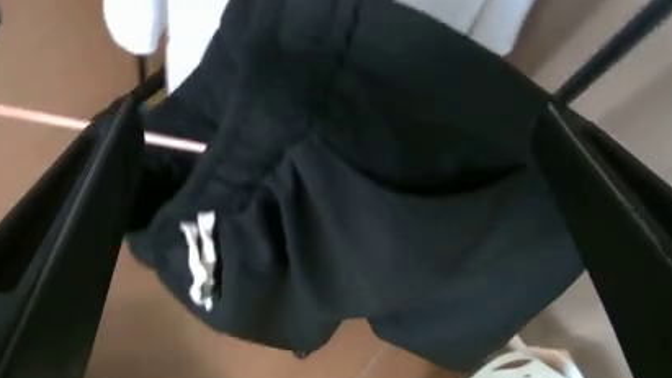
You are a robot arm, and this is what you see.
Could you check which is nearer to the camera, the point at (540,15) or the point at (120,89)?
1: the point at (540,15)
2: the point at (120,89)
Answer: 1
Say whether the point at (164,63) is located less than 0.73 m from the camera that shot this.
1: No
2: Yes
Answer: 1
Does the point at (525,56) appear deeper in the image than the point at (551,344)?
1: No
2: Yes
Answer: 1
